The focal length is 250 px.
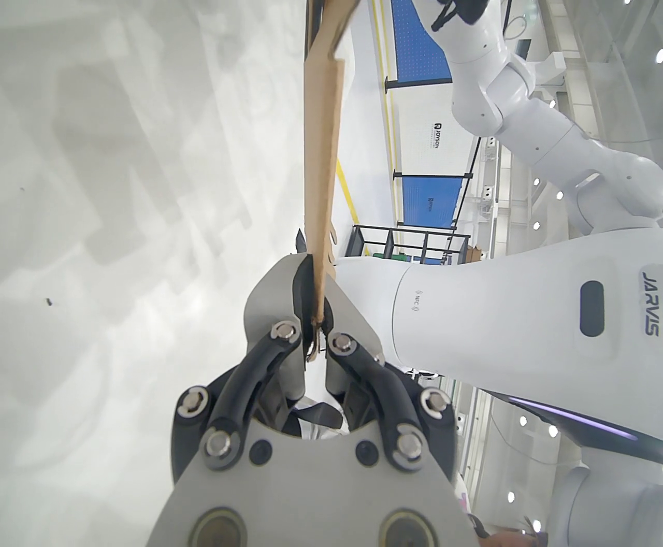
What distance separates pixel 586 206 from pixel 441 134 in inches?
126.18

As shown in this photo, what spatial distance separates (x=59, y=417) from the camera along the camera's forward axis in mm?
142

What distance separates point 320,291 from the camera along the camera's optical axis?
111 millimetres

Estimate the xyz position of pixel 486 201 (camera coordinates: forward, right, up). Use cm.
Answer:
(472.1, 331.5, 148.5)

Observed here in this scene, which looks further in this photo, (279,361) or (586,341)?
(586,341)

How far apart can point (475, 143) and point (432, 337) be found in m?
3.460

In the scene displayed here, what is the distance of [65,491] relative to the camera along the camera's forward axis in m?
0.143

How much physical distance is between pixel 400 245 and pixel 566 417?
9.090ft

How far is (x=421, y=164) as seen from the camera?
10.988ft

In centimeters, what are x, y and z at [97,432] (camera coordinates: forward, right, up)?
(16.4, -15.7, -11.0)

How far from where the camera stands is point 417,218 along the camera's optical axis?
13.161 feet

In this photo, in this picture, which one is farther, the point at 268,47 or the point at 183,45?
the point at 268,47

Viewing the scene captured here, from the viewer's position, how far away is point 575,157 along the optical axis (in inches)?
14.12

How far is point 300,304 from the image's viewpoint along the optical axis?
108 mm

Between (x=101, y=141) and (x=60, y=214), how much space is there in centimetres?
5.2

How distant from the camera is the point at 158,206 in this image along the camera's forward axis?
0.621ft

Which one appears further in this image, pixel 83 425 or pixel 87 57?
pixel 83 425
